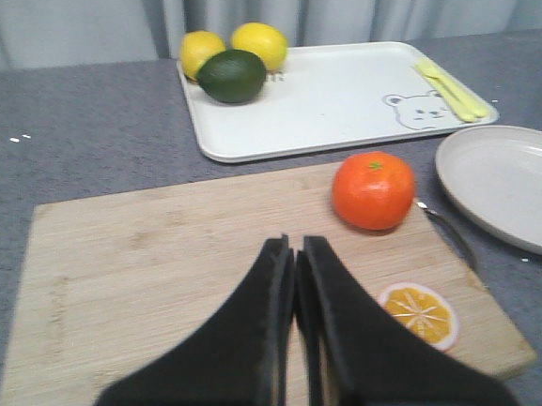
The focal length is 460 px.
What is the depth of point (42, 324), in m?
0.304
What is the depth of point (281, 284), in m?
0.095
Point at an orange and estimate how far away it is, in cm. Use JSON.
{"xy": [374, 183], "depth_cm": 37.2}
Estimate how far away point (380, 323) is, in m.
0.077
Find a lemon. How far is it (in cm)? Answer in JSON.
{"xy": [255, 37], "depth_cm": 62.1}
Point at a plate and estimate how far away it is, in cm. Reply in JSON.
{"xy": [522, 181], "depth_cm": 49.6}
